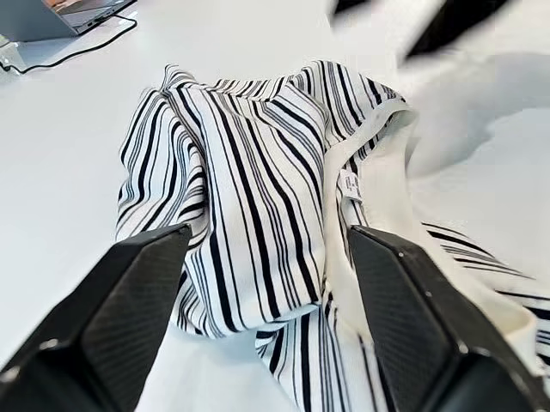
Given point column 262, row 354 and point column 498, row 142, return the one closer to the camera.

From the camera's viewpoint, the closer of point column 262, row 354 and point column 498, row 142 is point column 262, row 354.

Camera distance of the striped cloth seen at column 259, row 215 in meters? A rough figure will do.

The estimated depth of the striped cloth seen at column 259, row 215 from the camera is 0.14 metres.

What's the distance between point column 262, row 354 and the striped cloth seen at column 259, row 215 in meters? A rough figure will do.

The striped cloth seen at column 259, row 215 lies at a distance from point column 262, row 354 of about 0.07 metres.

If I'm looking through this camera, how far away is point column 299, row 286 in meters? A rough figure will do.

Along the camera's viewing axis, point column 299, row 286 is 0.13 metres out.

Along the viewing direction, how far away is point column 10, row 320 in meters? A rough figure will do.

From the lens, point column 10, row 320 is about 0.19 metres away.

